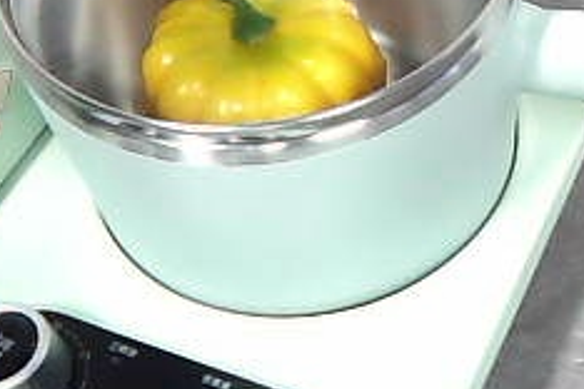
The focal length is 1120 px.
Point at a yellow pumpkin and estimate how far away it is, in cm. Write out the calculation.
Pixel: (263, 48)
Edge pixels: (141, 58), (366, 31)
Apparent size = sqrt((366 - 141)^2 + (58 - 31)^2) = 227 px
True size ≈ 7.4 cm
Distance from the camera = focal length * true size / apparent size = 1120 * 7.4 / 227 = 36.5 cm
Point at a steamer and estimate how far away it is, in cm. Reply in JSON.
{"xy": [320, 208], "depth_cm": 32.3}
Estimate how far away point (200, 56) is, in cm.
36.4
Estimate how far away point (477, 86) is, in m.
0.33
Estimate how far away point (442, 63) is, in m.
0.30
